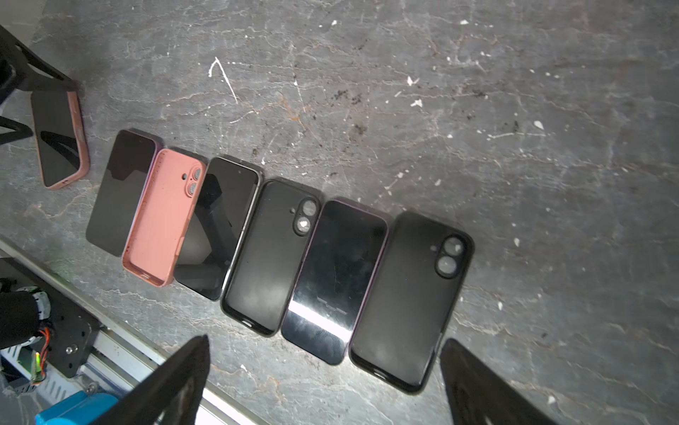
### Taking the camera as the origin, where is the purple-edged phone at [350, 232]? Express it as x, y, z in cm along x right, y down, z forward.
(2.6, 1.9, 24.4)

